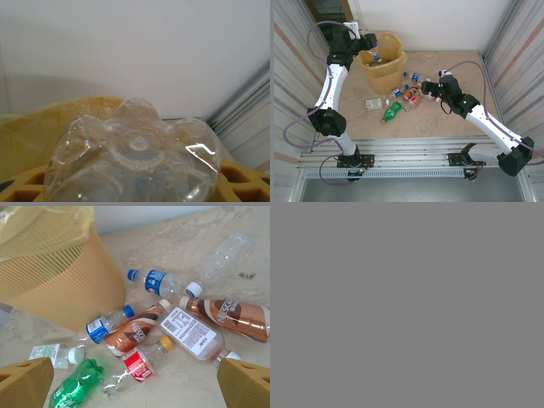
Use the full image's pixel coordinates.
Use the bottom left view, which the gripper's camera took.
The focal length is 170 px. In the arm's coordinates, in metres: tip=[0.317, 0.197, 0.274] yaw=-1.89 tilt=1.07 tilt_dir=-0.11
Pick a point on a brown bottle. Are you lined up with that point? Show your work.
Brown bottle: pixel (130, 334)
Spot straight below the gripper: (189, 396)
Offset right in the picture ≈ -0.091 m
Offset up in the picture ≈ 0.112 m
Picture right, in the arm's axes = (cos(yaw), sin(yaw)) = (cos(-1.89), sin(-1.89)) = (-0.314, -0.949)
Picture up, in the arm's axes = (-sin(yaw), cos(yaw)) = (0.949, -0.314)
Move = offset right × picture right + offset up × picture up = -0.091 × (-0.314, -0.949) + 0.112 × (0.949, -0.314) = (0.135, 0.051) m
Target = tip + move = (0.317, 0.197) + (0.135, 0.051) = (0.452, 0.248) m
Distance to move = √(0.135² + 0.051²) = 0.144 m
Lined up (within 0.02 m)? 0.144 ≥ 0.02, so no
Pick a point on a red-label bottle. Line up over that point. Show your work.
Red-label bottle: pixel (135, 368)
Spot straight below the gripper: (189, 396)
Offset right in the picture ≈ -0.080 m
Offset up in the picture ≈ 0.044 m
Picture right, in the arm's axes = (cos(yaw), sin(yaw)) = (cos(-1.89), sin(-1.89)) = (-0.314, -0.949)
Picture up, in the arm's axes = (-sin(yaw), cos(yaw)) = (0.949, -0.314)
Move = offset right × picture right + offset up × picture up = -0.080 × (-0.314, -0.949) + 0.044 × (0.949, -0.314) = (0.067, 0.062) m
Target = tip + move = (0.317, 0.197) + (0.067, 0.062) = (0.384, 0.259) m
Distance to move = √(0.067² + 0.062²) = 0.091 m
Already lined up (within 0.02 m)? 0.091 ≥ 0.02, so no
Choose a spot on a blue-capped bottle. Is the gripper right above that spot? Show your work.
Blue-capped bottle: pixel (103, 326)
Spot straight below the gripper: (189, 396)
Offset right in the picture ≈ -0.157 m
Offset up in the picture ≈ 0.142 m
Picture right, in the arm's axes = (cos(yaw), sin(yaw)) = (cos(-1.89), sin(-1.89)) = (-0.314, -0.949)
Picture up, in the arm's axes = (-sin(yaw), cos(yaw)) = (0.949, -0.314)
Move = offset right × picture right + offset up × picture up = -0.157 × (-0.314, -0.949) + 0.142 × (0.949, -0.314) = (0.184, 0.104) m
Target = tip + move = (0.317, 0.197) + (0.184, 0.104) = (0.501, 0.301) m
Distance to move = √(0.184² + 0.104²) = 0.211 m
Lined up (within 0.02 m)? 0.211 ≥ 0.02, so no
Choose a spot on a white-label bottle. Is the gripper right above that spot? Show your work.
White-label bottle: pixel (190, 334)
Spot straight below the gripper: (189, 396)
Offset right in the picture ≈ 0.023 m
Offset up in the picture ≈ 0.100 m
Picture right, in the arm's axes = (cos(yaw), sin(yaw)) = (cos(-1.89), sin(-1.89)) = (-0.314, -0.949)
Picture up, in the arm's axes = (-sin(yaw), cos(yaw)) = (0.949, -0.314)
Move = offset right × picture right + offset up × picture up = 0.023 × (-0.314, -0.949) + 0.100 × (0.949, -0.314) = (0.088, -0.053) m
Target = tip + move = (0.317, 0.197) + (0.088, -0.053) = (0.405, 0.144) m
Distance to move = √(0.088² + (-0.053)²) = 0.103 m
Lined up (within 0.02 m)? 0.103 ≥ 0.02, so no
